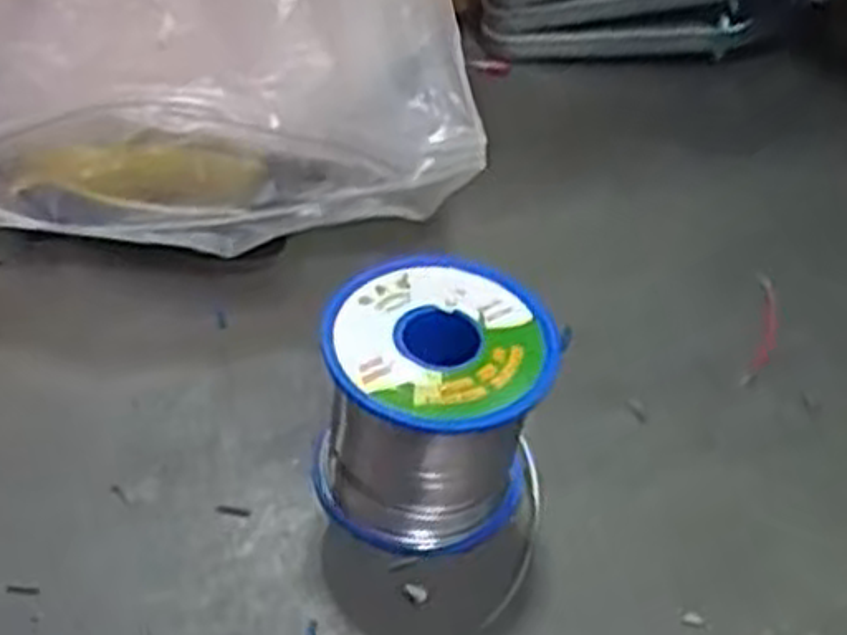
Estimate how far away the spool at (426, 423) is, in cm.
34.9
